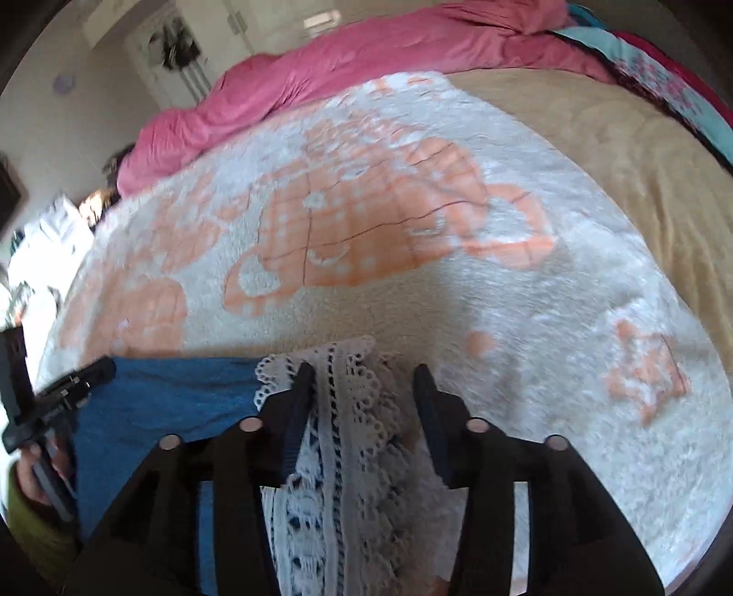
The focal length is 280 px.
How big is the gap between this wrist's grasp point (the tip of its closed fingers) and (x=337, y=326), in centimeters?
4.0

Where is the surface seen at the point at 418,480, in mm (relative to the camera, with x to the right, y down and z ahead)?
(22, 73, 96)

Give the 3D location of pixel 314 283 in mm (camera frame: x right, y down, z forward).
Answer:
(-32, -12, 182)

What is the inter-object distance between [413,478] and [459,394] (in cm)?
4.2

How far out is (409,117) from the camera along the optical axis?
0.953 ft

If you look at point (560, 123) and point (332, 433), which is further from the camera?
point (560, 123)

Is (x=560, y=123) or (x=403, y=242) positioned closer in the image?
(x=403, y=242)

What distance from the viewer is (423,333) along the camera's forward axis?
0.456 feet

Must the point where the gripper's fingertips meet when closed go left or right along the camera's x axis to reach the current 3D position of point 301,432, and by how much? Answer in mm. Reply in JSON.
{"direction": "left", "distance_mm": 23}

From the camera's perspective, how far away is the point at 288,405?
88mm

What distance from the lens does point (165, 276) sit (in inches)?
10.44

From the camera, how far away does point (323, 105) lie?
1.443ft

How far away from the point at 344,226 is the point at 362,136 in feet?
0.54

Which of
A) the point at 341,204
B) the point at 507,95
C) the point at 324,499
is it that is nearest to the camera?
the point at 324,499

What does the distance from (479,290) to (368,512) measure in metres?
0.12

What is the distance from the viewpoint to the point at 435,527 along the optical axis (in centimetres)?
8.2

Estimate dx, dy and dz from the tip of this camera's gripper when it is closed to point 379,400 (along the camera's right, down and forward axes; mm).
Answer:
(5, 2, -23)

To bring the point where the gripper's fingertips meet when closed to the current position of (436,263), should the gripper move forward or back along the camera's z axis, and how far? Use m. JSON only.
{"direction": "forward", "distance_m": 0.031}

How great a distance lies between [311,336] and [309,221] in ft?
0.36

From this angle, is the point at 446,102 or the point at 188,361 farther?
the point at 446,102

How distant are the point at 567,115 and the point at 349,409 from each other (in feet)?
1.41

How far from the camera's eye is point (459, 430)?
74 mm

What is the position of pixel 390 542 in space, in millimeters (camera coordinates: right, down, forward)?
(10, 95, 80)

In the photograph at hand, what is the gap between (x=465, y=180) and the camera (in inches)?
7.40

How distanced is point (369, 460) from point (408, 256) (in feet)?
0.39

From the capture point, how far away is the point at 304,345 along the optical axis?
6.21 inches

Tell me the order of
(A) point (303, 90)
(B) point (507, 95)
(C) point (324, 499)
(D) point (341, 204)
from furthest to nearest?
(A) point (303, 90), (B) point (507, 95), (D) point (341, 204), (C) point (324, 499)
